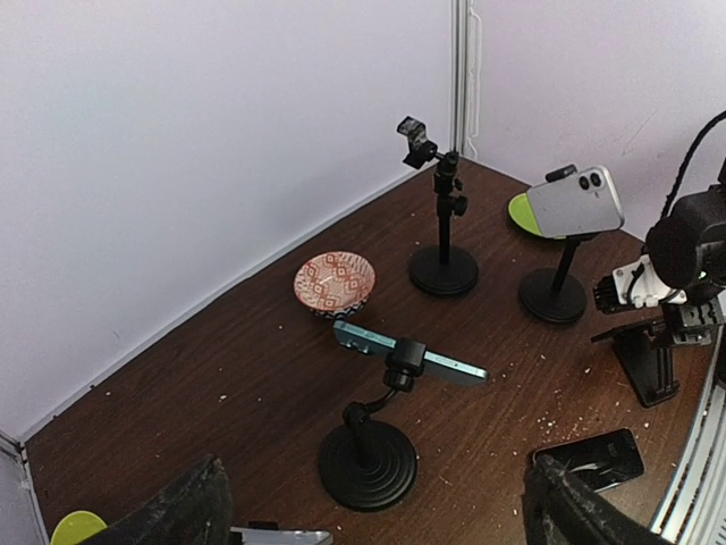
Input: What is the depth value of the silver phone @ <574, 201>?
Output: about 0.386 metres
Input: Depth to the point at <268, 86>, please.
Output: about 0.528 metres
Input: How far off is the point at <655, 252> from whoever took this picture?
Output: about 0.248 metres
Input: Tell me how far into the scene the point at <276, 391> sits, measured from the camera.
Output: about 0.490 metres
Input: Is the point at <102, 486> less than 0.7 metres from the camera?
Output: yes
Input: Any idea how far the point at <322, 371> is from the silver phone @ <574, 201>?
Output: about 0.385 metres
Input: Which has the lower depth value, the point at <475, 499> or the point at <322, 371>?
Output: the point at <475, 499>
